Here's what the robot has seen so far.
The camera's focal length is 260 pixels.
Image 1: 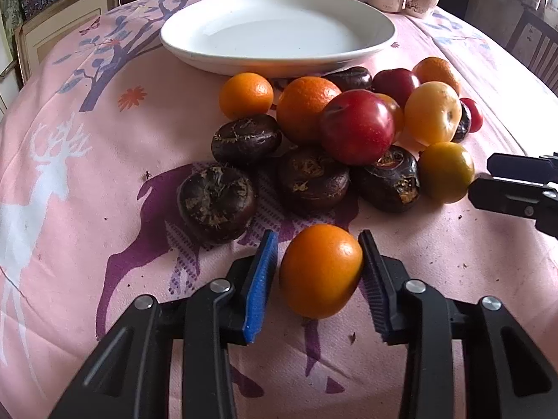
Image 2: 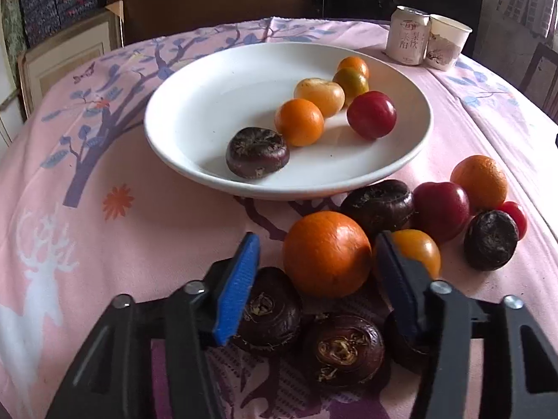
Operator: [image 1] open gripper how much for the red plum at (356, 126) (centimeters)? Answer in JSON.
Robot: {"value_cm": 3.9}
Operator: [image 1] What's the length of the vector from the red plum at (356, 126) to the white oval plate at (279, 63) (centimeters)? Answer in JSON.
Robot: {"value_cm": 8.5}
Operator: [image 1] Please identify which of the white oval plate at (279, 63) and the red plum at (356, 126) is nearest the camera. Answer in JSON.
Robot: {"value": "red plum"}
